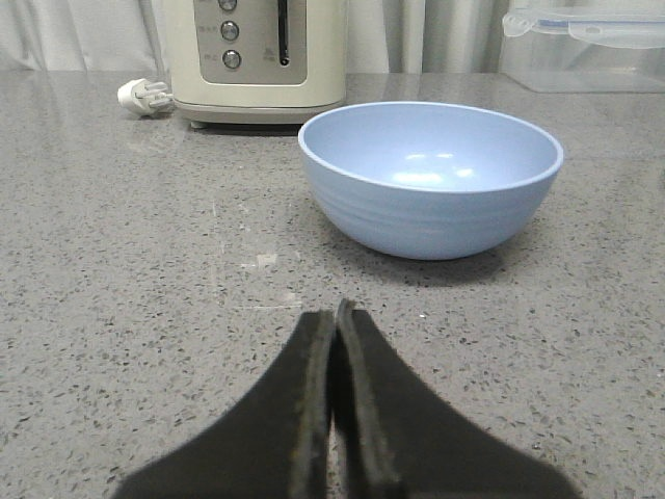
the cream toaster seen at column 257, row 57 depth from viewpoint ... 0.396 metres
farthest of the white plug seen at column 144, row 97 and the surface at column 358, row 353 ... the white plug seen at column 144, row 97
the white plug seen at column 144, row 97 to the cream toaster seen at column 257, row 57 dist ... 0.128 metres
camera-to-surface at column 283, row 25 distance ... 0.386 metres
the surface at column 433, row 307 → the surface at column 358, row 353 length ... 0.143 metres
farther one between the surface at column 188, row 402 and the surface at column 254, row 268 ... the surface at column 254, row 268
the surface at column 433, row 307 depth from viewpoint ... 0.232 metres
depth to the surface at column 286, row 262 ... 0.263 metres
